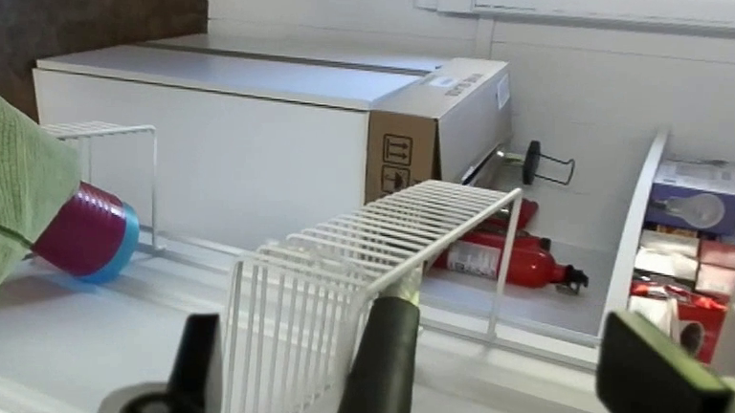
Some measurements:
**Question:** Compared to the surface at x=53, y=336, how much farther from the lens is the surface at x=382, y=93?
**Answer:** 73.0 centimetres.

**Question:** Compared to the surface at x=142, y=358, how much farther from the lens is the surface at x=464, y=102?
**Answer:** 74.7 centimetres.

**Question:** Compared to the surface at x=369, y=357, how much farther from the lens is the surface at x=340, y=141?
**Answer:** 87.3 centimetres.

